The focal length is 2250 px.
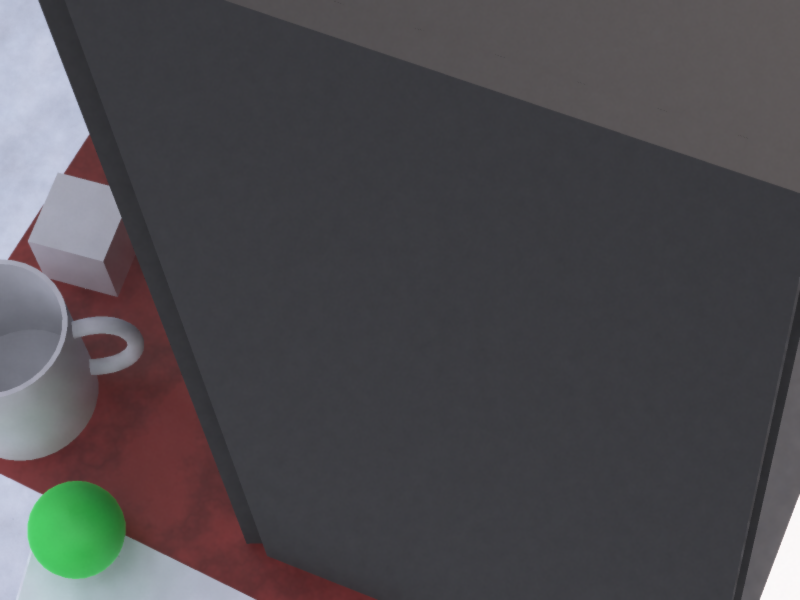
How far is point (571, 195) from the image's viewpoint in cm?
76.2

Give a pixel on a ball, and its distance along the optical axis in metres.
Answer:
(76, 529), 1.282 metres

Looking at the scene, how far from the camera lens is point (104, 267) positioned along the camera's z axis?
1369 millimetres

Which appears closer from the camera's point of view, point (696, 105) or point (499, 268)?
point (696, 105)

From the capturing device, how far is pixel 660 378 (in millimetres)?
865

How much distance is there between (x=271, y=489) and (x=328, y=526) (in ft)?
0.13

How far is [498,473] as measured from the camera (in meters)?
1.03

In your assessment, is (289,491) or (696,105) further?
(289,491)

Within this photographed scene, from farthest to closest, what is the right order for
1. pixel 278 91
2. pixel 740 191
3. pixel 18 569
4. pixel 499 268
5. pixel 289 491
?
pixel 18 569 → pixel 289 491 → pixel 499 268 → pixel 278 91 → pixel 740 191

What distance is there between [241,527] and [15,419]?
146 mm

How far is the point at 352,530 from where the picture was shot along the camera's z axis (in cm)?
120.9

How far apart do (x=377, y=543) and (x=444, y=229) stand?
0.41 m

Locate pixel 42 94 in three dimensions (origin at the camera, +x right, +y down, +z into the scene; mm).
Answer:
(-385, -221, 2423)

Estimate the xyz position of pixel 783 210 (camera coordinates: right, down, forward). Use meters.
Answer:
(0.121, -0.028, 0.711)

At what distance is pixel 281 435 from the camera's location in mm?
1117

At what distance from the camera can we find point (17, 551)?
219.8cm

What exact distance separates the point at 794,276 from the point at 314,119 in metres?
0.18

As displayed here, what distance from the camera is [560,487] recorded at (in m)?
1.02
